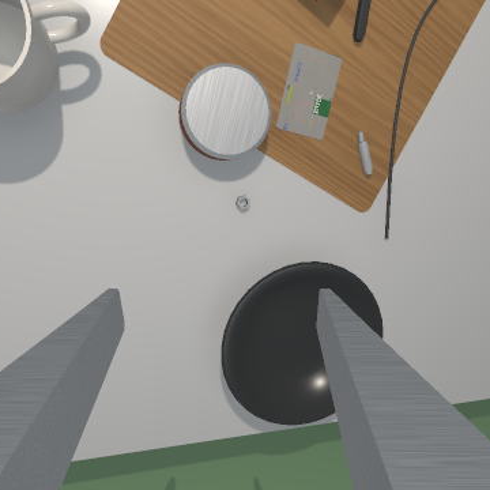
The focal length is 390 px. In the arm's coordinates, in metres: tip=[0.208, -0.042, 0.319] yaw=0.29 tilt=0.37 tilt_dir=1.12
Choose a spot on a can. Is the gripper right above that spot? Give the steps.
Can: pixel (225, 112)
Where the gripper would land: (170, 220)
Offset right in the picture: about 0.050 m
Offset up in the picture: about 0.102 m
Picture right, in the arm's axes = (cos(yaw), sin(yaw)) = (cos(0.29), sin(0.29)) = (0.958, 0.286)
Picture up, in the arm's axes = (-sin(yaw), cos(yaw)) = (-0.286, 0.958)
Move = offset right * picture right + offset up * picture up = 0.050 * (0.958, 0.286) + 0.102 * (-0.286, 0.958) = (0.019, 0.112) m
Target = tip + move = (0.208, -0.042) + (0.019, 0.112) = (0.227, 0.070) m
Length of the move = sqrt(0.019^2 + 0.112^2) = 0.114 m
Lined up (within 0.02 m)? 0.114 >= 0.02, so no
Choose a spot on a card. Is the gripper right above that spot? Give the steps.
Card: pixel (308, 91)
Where the gripper would land: (170, 220)
Offset right in the picture: about 0.145 m
Offset up in the picture: about 0.130 m
Picture right, in the arm's axes = (cos(yaw), sin(yaw)) = (cos(0.29), sin(0.29)) = (0.958, 0.286)
Picture up, in the arm's axes = (-sin(yaw), cos(yaw)) = (-0.286, 0.958)
Move = offset right * picture right + offset up * picture up = 0.145 * (0.958, 0.286) + 0.130 * (-0.286, 0.958) = (0.102, 0.166) m
Target = tip + move = (0.208, -0.042) + (0.102, 0.166) = (0.310, 0.124) m
Length of the move = sqrt(0.102^2 + 0.166^2) = 0.195 m
Lined up (within 0.02 m)? 0.195 >= 0.02, so no
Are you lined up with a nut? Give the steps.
Nut: pixel (245, 206)
Where the gripper would land: (170, 220)
Offset right in the picture: about 0.077 m
Offset up in the picture: about 0.014 m
Picture right, in the arm's axes = (cos(yaw), sin(yaw)) = (cos(0.29), sin(0.29)) = (0.958, 0.286)
Picture up, in the arm's axes = (-sin(yaw), cos(yaw)) = (-0.286, 0.958)
Move = offset right * picture right + offset up * picture up = 0.077 * (0.958, 0.286) + 0.014 * (-0.286, 0.958) = (0.070, 0.035) m
Target = tip + move = (0.208, -0.042) + (0.070, 0.035) = (0.278, -0.007) m
Length of the move = sqrt(0.070^2 + 0.035^2) = 0.078 m
Lined up (within 0.02 m)? 0.078 >= 0.02, so no
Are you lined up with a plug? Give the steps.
Plug: pixel (365, 154)
Where the gripper would land: (170, 220)
Offset right in the picture: about 0.210 m
Offset up in the picture: about 0.067 m
Picture right, in the arm's axes = (cos(yaw), sin(yaw)) = (cos(0.29), sin(0.29)) = (0.958, 0.286)
Picture up, in the arm's axes = (-sin(yaw), cos(yaw)) = (-0.286, 0.958)
Move = offset right * picture right + offset up * picture up = 0.210 * (0.958, 0.286) + 0.067 * (-0.286, 0.958) = (0.182, 0.124) m
Target = tip + move = (0.208, -0.042) + (0.182, 0.124) = (0.390, 0.082) m
Length of the move = sqrt(0.182^2 + 0.124^2) = 0.220 m
Lined up (within 0.02 m)? 0.220 >= 0.02, so no
